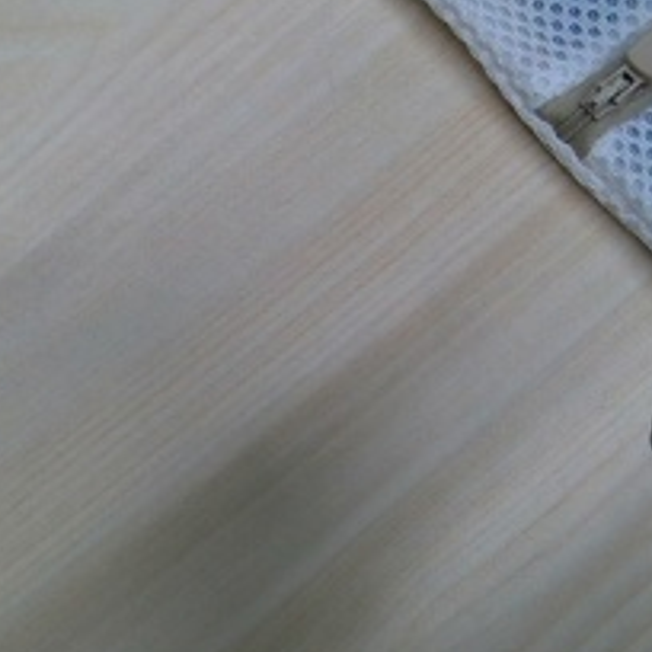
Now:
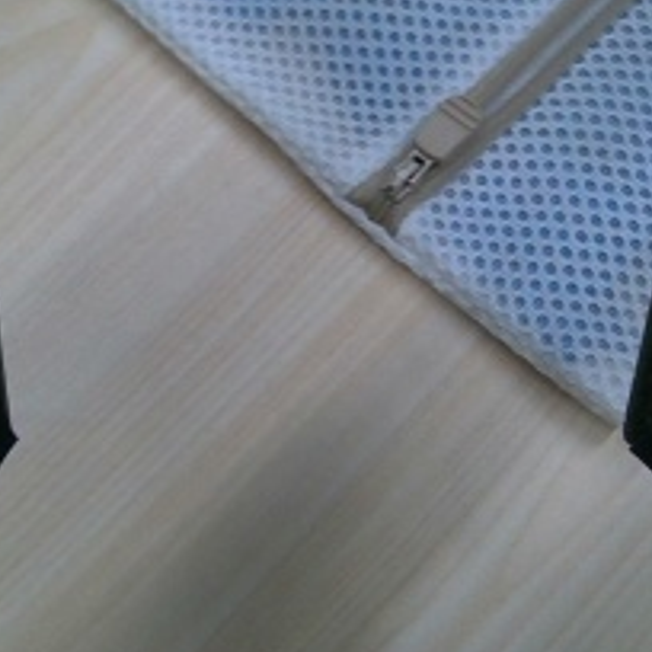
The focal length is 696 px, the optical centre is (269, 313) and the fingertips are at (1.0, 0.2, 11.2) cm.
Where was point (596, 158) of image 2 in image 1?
out of view
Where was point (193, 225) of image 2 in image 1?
[368, 121]
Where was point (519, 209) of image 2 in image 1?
out of view
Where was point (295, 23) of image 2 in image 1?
out of view
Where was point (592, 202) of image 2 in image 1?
out of view
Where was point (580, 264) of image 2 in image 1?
out of view
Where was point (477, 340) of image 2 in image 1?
out of view
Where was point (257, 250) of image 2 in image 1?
[434, 156]
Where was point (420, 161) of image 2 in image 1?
[629, 78]
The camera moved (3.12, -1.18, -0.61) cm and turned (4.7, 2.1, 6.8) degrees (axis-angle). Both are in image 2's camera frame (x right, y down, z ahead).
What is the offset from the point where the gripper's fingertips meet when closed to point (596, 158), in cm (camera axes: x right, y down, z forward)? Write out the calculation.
Same point in image 1: out of view, so can't triangulate
Depth ≈ 16.8 cm
Right of the camera = (x - centre x) × depth / focal length = (596 - 269) × 16.8 / 696 = 7.9 cm
Down from the camera = (y - centre y) × depth / focal length = (158 - 313) × 16.8 / 696 = -3.7 cm
Offset = (right, down, depth) - fingertips = (7.9, -3.7, 16.8) - (1.0, 0.2, 11.2) = (6.9, -3.9, 5.6) cm
Would closing now pinch that exact spot? no
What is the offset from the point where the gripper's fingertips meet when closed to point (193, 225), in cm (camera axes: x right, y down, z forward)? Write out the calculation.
Same point in image 1: (368, 121)
Lens distortion: small
With the camera's turn undone = (368, 121) rotated by (-4.7, -2.1, -6.8) degrees = (321, 173)
Disparity in x = 321 - 193 = 128 px
Pixels from centre = 321 - 269 = 52 px
Depth = (focal length × move right - pixels from centre × move ahead) / disparity = (696 × 3.12 - 52 × (-0.61)) / 128 = (2171.52 - (-31.72)) / 128 = 2203.24 / 128 = 17.2 cm
Right of the camera = (x - centre x) × depth / focal length = (193 - 269) × 17.2 / 696 = -1.9 cm
Down from the camera = (y - centre y) × depth / focal length = (225 - 313) × 17.2 / 696 = -2.2 cm
Offset = (right, down, depth) - fingertips = (-1.9, -2.2, 17.2) - (1.0, 0.2, 11.2) = (-2.9, -2.4, 6.0) cm
Would closing now pinch that exact spot? no
